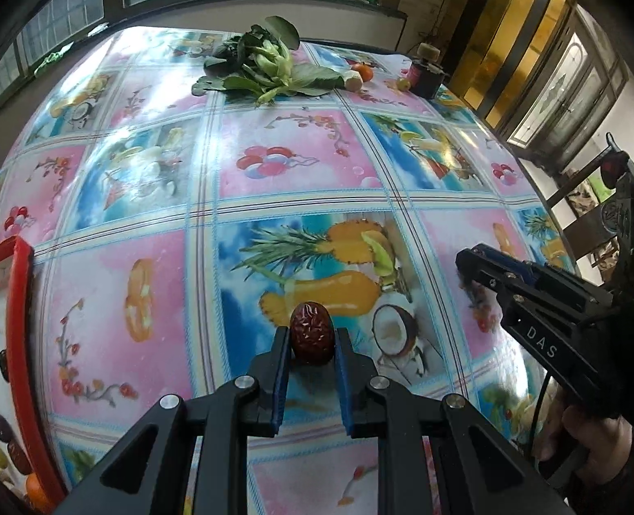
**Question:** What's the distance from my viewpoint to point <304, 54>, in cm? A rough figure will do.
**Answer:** 34 centimetres.

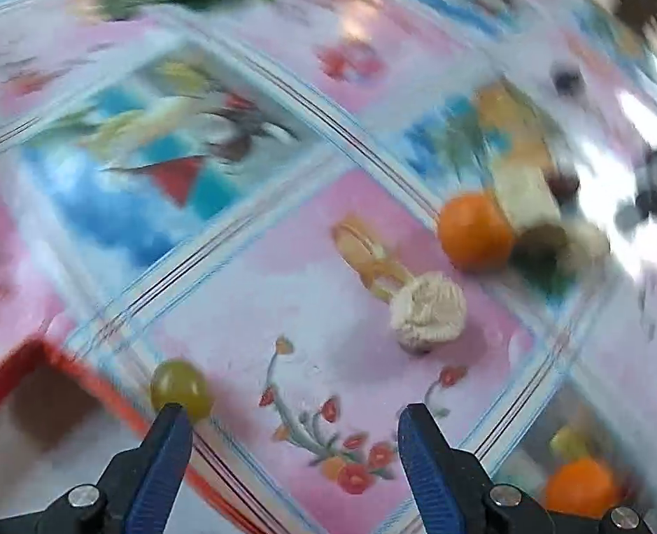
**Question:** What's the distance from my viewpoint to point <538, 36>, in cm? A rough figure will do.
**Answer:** 31 centimetres.

